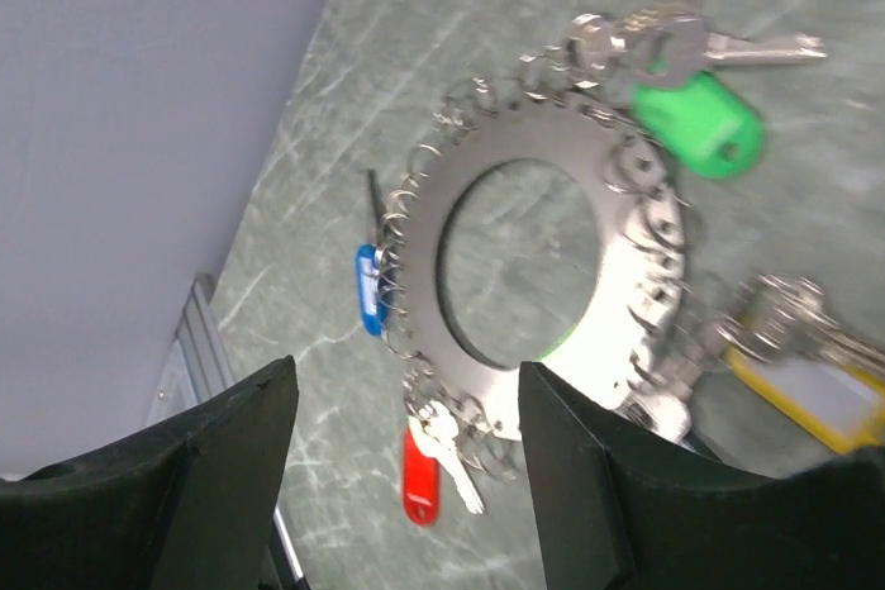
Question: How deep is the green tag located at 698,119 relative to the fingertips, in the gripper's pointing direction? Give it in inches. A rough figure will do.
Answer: 3

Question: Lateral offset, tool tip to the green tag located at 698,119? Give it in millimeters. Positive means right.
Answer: 89

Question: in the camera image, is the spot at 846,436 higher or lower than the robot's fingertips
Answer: lower

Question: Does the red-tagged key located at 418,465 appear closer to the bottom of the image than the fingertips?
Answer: yes

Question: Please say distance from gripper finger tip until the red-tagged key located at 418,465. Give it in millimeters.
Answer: 129

